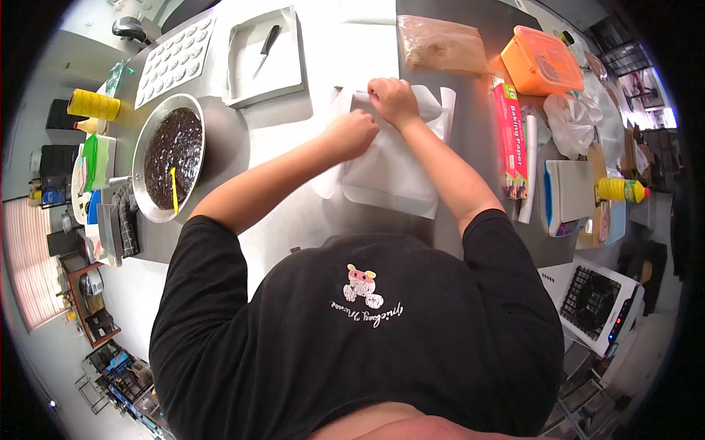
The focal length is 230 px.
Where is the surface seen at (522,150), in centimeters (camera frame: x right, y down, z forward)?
(45.3, -19.0, 42.1)

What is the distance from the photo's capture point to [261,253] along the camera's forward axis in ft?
1.694

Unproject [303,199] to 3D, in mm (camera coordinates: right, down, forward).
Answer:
(-98, -58, 517)

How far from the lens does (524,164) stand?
42.8 cm

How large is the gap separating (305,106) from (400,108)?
288 mm

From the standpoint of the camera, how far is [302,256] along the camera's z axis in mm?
241

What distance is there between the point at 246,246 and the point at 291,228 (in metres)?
0.121

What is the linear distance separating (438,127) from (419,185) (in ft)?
0.435

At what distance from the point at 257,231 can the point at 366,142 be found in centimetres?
32.7

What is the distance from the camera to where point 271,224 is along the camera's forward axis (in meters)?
0.511

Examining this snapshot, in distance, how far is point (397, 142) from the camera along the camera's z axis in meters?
0.438

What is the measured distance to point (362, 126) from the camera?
32.4 centimetres

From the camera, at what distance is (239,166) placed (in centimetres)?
51.8

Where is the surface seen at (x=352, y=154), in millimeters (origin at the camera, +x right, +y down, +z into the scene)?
(11, -110, 341)

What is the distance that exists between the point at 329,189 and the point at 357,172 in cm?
6.5

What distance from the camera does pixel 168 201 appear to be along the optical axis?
48.9 cm

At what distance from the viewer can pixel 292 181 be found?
306mm
